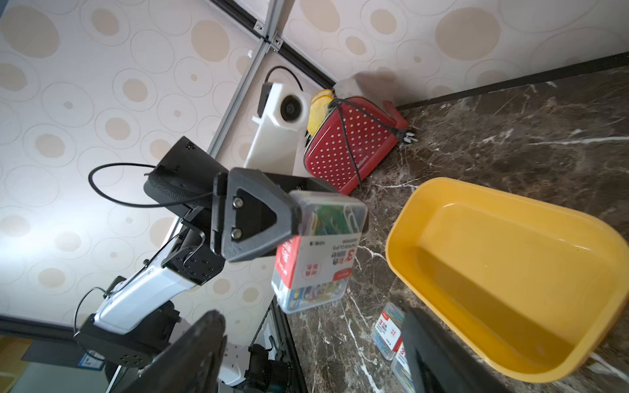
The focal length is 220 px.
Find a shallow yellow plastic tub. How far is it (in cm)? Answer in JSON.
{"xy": [516, 266], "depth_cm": 27.9}
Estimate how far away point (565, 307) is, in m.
0.231
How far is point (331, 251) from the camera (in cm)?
13.9
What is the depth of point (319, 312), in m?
0.590
